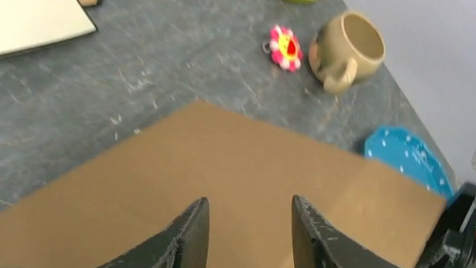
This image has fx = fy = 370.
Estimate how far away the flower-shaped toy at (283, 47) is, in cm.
53.5
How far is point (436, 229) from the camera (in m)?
0.300
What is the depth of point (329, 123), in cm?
55.4
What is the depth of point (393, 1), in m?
0.682
